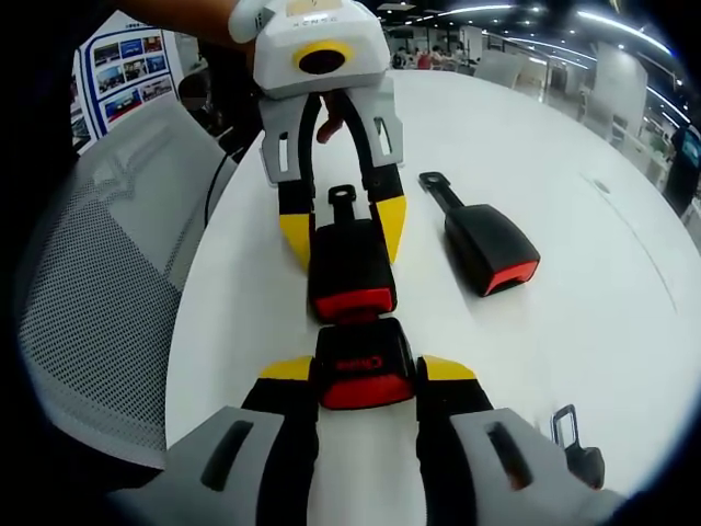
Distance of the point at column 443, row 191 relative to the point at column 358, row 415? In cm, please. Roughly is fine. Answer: 21 cm
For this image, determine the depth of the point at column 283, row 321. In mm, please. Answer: 150 mm
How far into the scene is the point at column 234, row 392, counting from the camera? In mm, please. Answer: 118 mm
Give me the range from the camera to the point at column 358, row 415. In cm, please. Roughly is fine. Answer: 11 cm
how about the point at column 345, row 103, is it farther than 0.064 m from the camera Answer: yes
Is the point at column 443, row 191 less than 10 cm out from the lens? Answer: no
